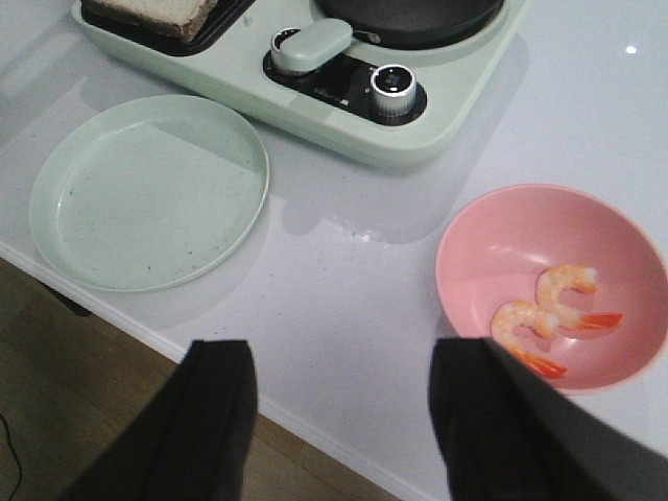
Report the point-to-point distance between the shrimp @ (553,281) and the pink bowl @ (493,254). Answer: 4.3 cm
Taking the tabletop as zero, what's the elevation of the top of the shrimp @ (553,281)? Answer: 2.3 cm
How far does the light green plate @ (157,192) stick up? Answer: 1.8 cm
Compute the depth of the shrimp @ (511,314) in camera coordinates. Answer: 34.2 cm
